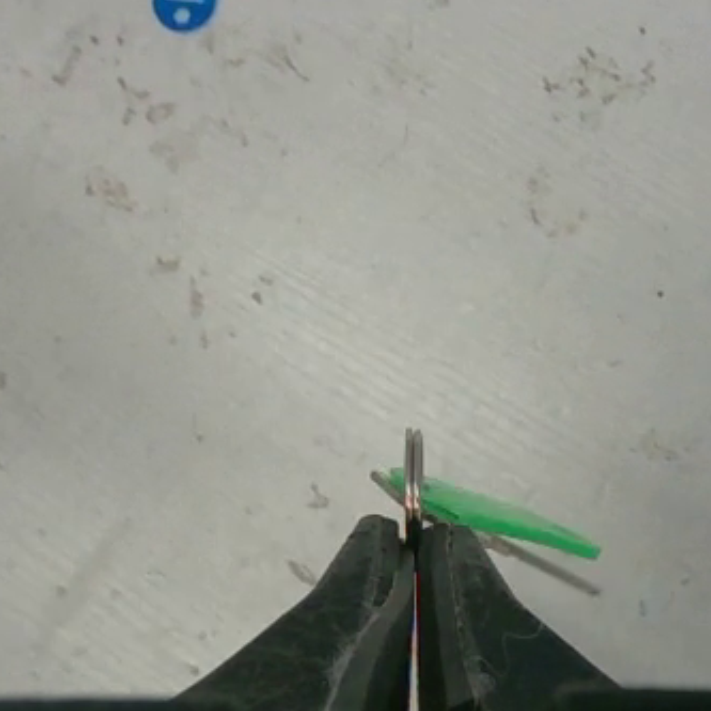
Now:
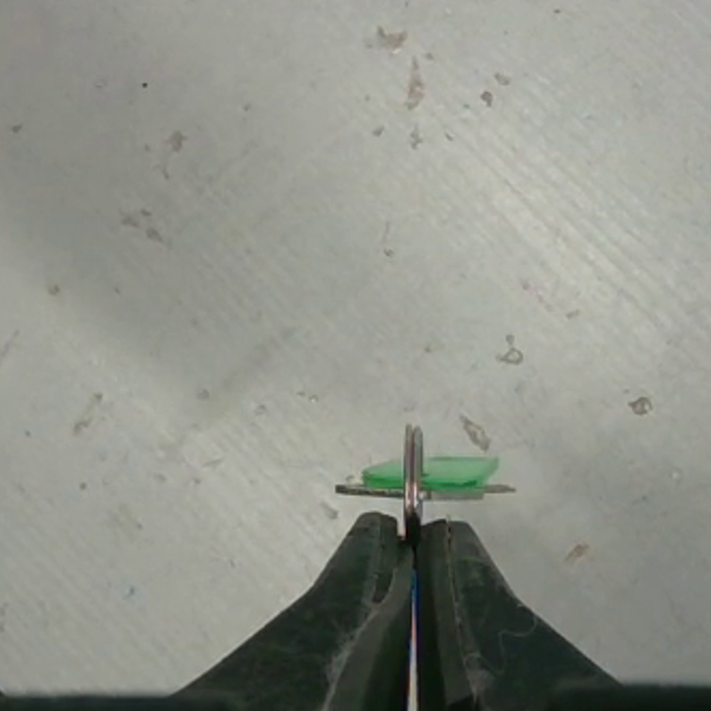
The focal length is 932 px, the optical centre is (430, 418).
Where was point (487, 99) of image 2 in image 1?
[257, 298]
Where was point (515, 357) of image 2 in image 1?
[322, 502]
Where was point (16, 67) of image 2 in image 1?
out of view
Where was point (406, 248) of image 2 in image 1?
[214, 431]
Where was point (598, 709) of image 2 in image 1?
on the gripper
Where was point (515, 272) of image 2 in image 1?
[308, 432]
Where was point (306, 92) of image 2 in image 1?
[106, 320]
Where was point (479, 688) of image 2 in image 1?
on the gripper
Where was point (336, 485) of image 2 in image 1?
[193, 645]
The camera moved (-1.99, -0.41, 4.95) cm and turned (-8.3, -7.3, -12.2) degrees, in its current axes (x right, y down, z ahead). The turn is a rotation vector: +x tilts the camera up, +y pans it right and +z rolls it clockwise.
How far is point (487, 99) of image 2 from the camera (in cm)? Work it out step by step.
Match in image 1: (257, 298)
Lens distortion: small
With the camera's turn undone = (257, 298) rotated by (8.3, 7.3, 12.2) degrees = (418, 138)
Shift in x = 418 - 487 = -69 px
Pixels from centre = 418 - 430 = -12 px
Depth = (focal length * move right - pixels from centre * move ahead) / shift = (932 * (-1.99) - (-12) * 4.95) / (-69) = (-1854.68 - (-59.4)) / (-69) = -1795.28 / (-69) = 26.0 cm
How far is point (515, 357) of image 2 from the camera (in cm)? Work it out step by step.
Match in image 1: (322, 502)
Lens distortion: small
With the camera's turn undone = (322, 502) rotated by (8.3, 7.3, 12.2) degrees = (440, 355)
Shift in x = 440 - 515 = -75 px
Pixels from centre = 440 - 430 = 10 px
Depth = (focal length * move right - pixels from centre * move ahead) / shift = (932 * (-1.99) - 10 * 4.95) / (-75) = (-1854.68 - 49.5) / (-75) = -1904.18 / (-75) = 25.4 cm
